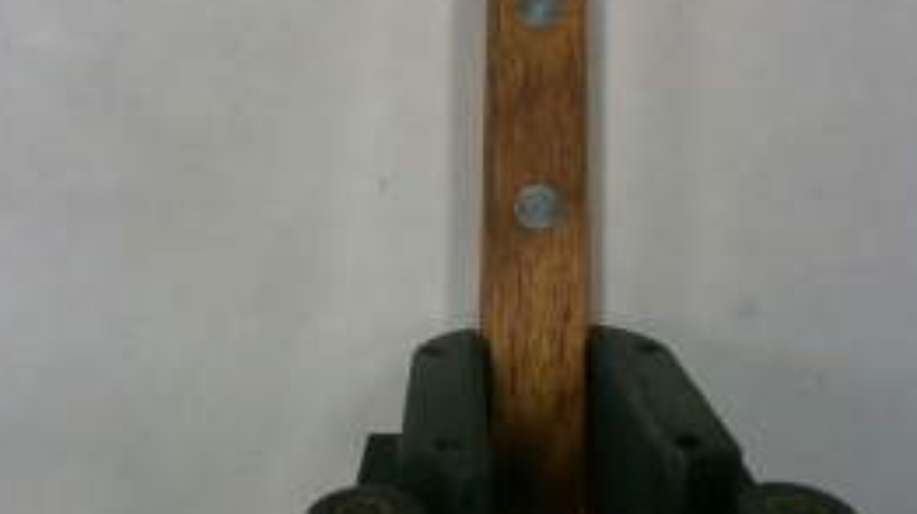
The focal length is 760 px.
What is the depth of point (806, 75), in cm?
10.8
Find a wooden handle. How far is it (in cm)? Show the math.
Location: (537, 260)
Endpoints: (481, 298), (589, 298)
Span in the image = 589 − 481 = 108 px
True span ≈ 1.3 cm
Distance = focal length × true span ÷ span in the image = 760 × 1.3 ÷ 108 = 9.1 cm
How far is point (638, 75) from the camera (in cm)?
11.1
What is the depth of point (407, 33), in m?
0.114
